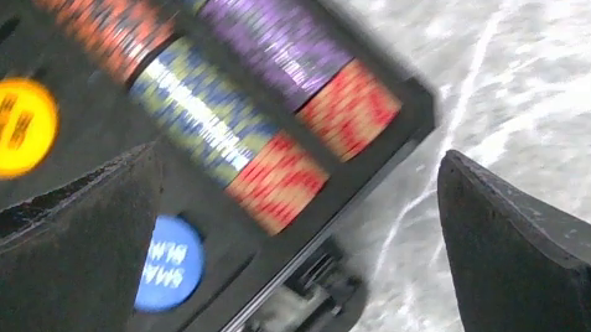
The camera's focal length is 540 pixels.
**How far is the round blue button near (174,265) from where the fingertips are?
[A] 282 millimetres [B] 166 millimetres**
[B]

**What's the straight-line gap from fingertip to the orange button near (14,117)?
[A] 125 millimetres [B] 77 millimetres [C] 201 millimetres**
[C]

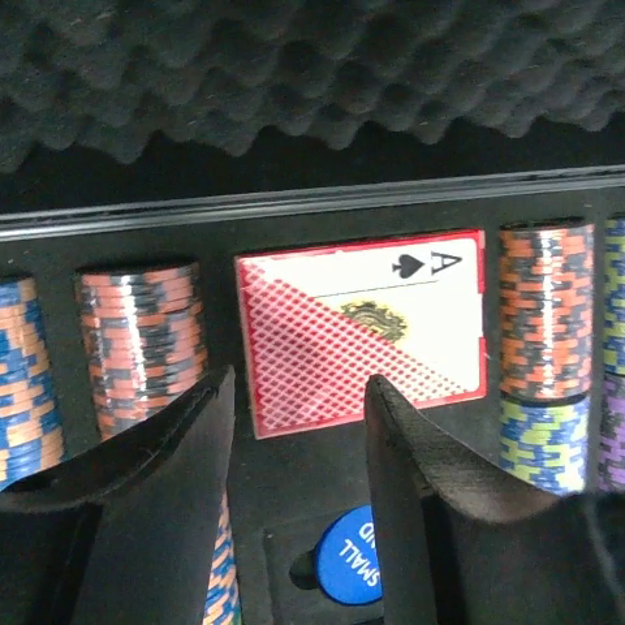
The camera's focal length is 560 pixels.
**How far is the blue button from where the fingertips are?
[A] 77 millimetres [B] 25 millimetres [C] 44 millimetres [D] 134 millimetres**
[D]

